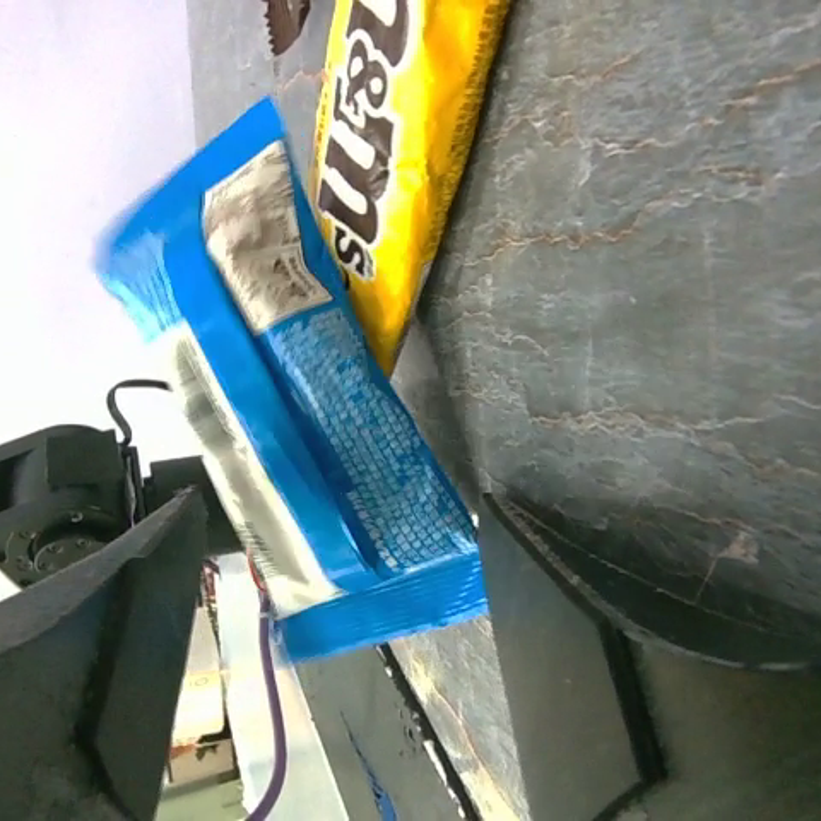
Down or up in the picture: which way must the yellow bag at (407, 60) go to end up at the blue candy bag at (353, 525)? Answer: Down.
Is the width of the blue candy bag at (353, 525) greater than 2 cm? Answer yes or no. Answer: Yes.
